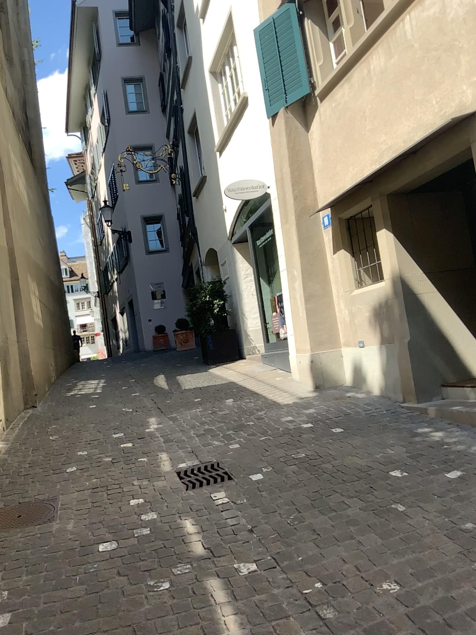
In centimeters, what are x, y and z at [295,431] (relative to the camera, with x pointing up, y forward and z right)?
(-106, 483, 51)

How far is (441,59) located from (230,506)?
153 inches

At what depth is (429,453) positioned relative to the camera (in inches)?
151

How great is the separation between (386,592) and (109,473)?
2.57 metres

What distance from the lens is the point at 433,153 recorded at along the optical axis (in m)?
4.54

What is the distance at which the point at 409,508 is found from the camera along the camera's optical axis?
3.06 metres

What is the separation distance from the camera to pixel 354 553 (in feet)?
8.79

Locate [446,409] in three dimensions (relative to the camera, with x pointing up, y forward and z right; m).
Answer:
(-0.86, 4.84, 1.90)

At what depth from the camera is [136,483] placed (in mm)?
3980

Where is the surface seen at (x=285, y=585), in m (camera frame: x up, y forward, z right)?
(-1.27, 2.49, 0.22)

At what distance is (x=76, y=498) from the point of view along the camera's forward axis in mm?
3770

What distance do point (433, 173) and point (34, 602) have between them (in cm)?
443

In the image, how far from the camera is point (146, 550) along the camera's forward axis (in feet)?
9.52

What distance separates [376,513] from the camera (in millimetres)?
3061

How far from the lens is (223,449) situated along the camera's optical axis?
15.2 ft

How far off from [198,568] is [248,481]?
1.17 meters
